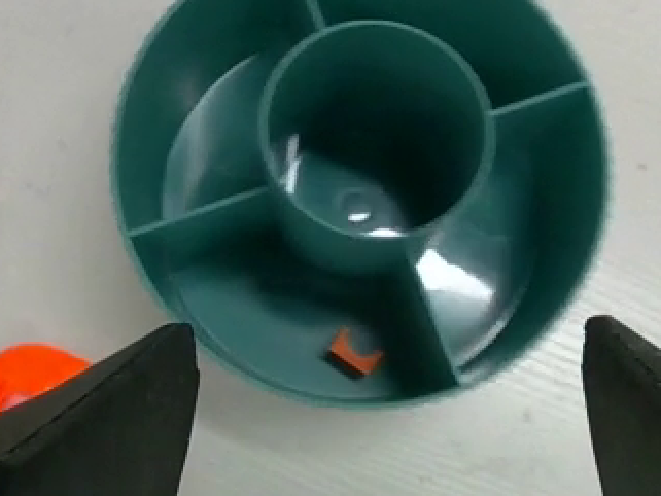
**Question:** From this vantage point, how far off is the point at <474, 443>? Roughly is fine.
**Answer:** 13 in

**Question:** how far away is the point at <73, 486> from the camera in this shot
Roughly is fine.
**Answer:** 4 in

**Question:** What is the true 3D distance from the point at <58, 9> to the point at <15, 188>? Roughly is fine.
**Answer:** 3 in

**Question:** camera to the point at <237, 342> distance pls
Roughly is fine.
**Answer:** 12 in

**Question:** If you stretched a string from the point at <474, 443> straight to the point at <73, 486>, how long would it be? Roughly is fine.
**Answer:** 9 in

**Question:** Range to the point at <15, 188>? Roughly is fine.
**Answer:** 13 in

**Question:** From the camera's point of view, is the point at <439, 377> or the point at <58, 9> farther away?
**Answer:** the point at <58, 9>

